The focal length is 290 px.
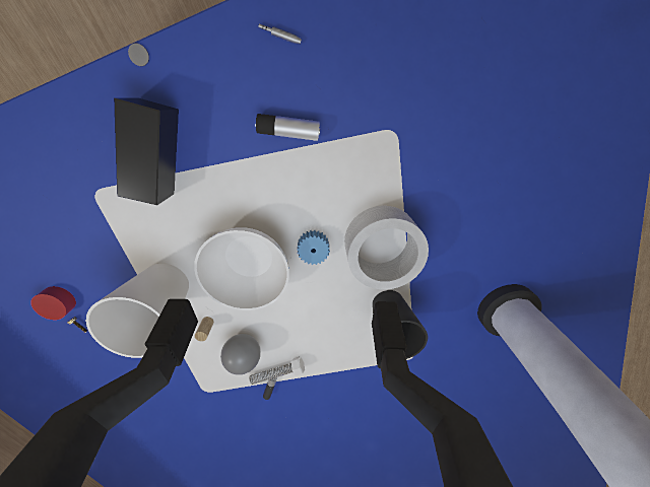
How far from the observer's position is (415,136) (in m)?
0.355

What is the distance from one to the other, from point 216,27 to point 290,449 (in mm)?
735

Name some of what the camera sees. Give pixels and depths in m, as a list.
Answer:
- bowl [242, 269]: 0.422 m
- battery [287, 127]: 0.326 m
- gear [313, 247]: 0.393 m
- block [145, 149]: 0.306 m
- plug [281, 33]: 0.299 m
- cup [131, 318]: 0.394 m

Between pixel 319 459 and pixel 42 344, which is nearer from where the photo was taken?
pixel 42 344

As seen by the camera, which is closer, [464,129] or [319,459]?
[464,129]

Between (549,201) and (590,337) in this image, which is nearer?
(549,201)

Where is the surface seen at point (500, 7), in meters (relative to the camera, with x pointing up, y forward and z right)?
(0.242, 0.302, 0.179)

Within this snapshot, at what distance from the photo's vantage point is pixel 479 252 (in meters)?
0.428

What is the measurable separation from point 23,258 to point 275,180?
370mm

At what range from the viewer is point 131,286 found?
1.143 feet

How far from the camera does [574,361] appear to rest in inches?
13.19

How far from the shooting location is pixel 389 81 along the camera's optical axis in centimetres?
32.8

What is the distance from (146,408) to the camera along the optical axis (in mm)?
553

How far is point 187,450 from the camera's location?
61.5 cm

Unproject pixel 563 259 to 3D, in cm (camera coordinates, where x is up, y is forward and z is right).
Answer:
(-2.3, 43.8, 35.4)

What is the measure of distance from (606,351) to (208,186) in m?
0.719

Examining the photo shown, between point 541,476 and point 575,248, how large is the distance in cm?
63.5

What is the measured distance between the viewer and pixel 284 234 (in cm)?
40.5
